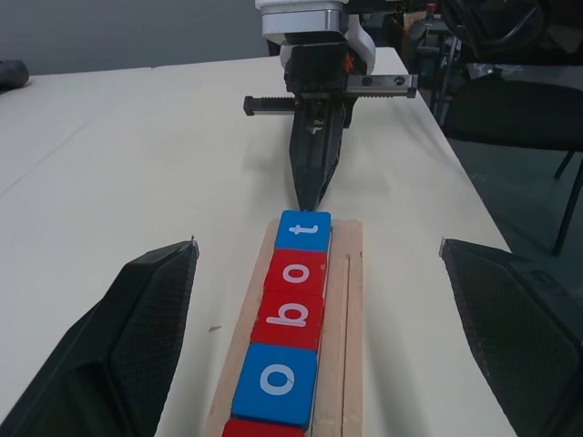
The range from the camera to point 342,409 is 13.3 cm.
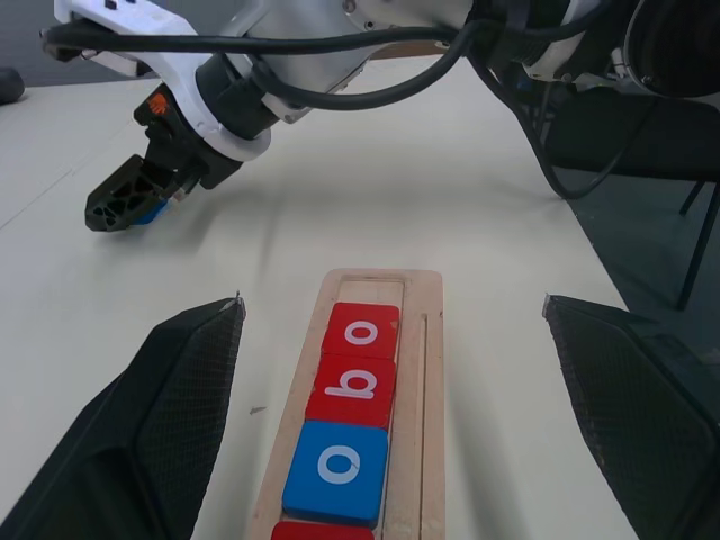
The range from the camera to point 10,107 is 54.7 cm.
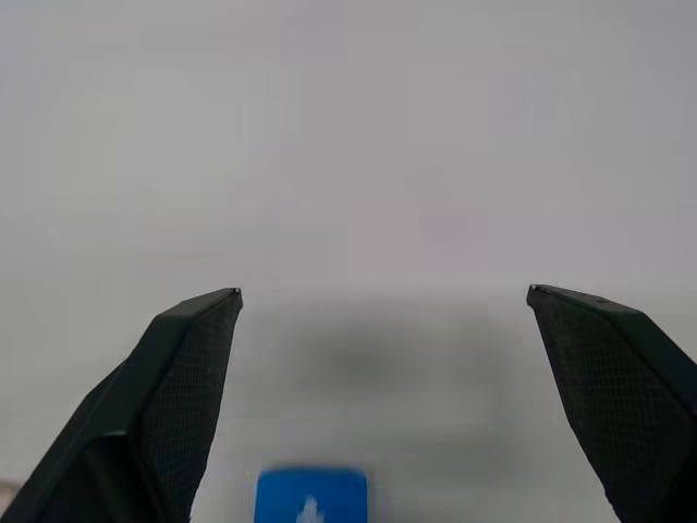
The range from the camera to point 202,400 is 7.5 cm.
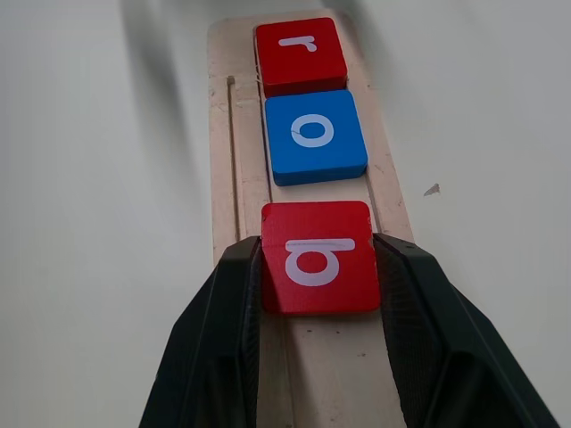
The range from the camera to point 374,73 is 13.9 cm.
